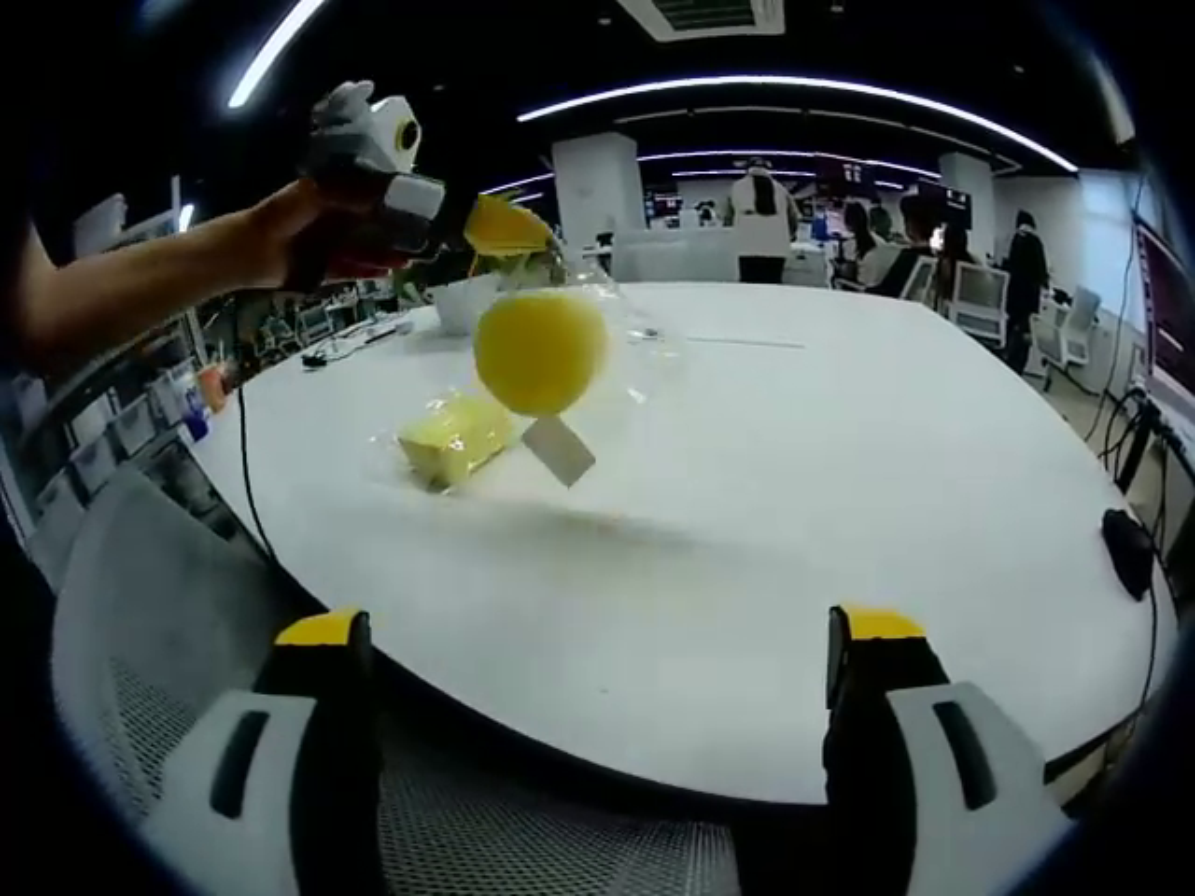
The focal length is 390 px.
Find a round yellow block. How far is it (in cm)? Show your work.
Location: (542, 340)
Edge pixels: (475, 354), (604, 354)
Size in pixels = 604 - 475 = 129 px
True size ≈ 7.4 cm
Distance = focal length × true size / size in pixels = 390 × 7.4 / 129 = 22.4 cm
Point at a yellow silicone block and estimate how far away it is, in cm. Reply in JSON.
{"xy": [462, 434], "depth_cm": 32.5}
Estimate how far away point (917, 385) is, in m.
0.384
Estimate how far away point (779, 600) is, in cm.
19.0
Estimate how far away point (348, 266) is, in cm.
19.9
